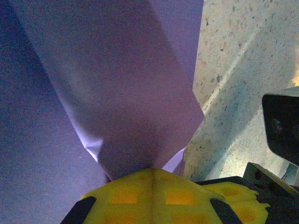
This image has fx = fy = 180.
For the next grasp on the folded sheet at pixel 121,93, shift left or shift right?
Left.
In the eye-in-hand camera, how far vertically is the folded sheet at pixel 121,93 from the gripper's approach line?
Up: 5.1 cm.
